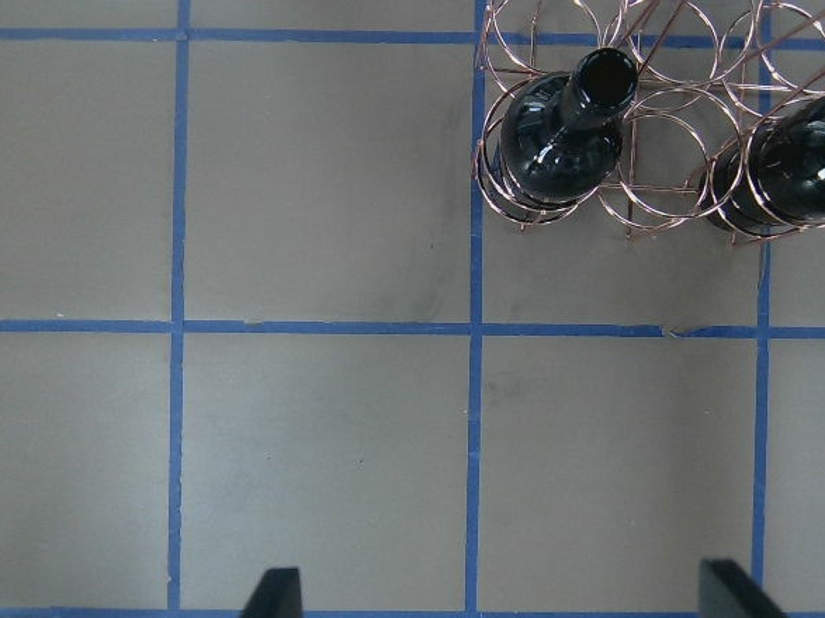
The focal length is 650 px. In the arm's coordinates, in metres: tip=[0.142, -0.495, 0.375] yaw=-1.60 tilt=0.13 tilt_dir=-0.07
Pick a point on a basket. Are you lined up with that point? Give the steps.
Basket: pixel (668, 183)
Spot straight below the gripper: (461, 425)
Error right in the image: about 0.172 m
Error up in the image: about 0.197 m
Image right, in the arm's axes = (cos(yaw), sin(yaw)) = (cos(-1.60), sin(-1.60)) = (-0.029, -1.000)
Image up, in the arm's axes = (-sin(yaw), cos(yaw)) = (1.000, -0.029)
Move = error right * image right + error up * image up = 0.172 * (-0.029, -1.000) + 0.197 * (1.000, -0.029) = (0.192, -0.178) m
Target = tip + move = (0.142, -0.495) + (0.192, -0.178) = (0.334, -0.673) m
Distance to move = sqrt(0.192^2 + (-0.178)^2) = 0.262 m
Lined up (within 0.02 m)? 0.262 >= 0.02, so no
